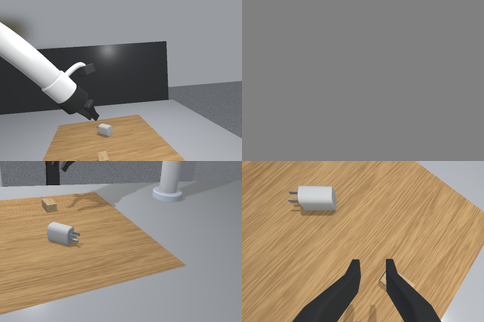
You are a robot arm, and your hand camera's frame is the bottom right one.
What is the separation between the fingertips and the charger? Reply in plain English. Answer: The separation between the fingertips and the charger measures 0.147 m.
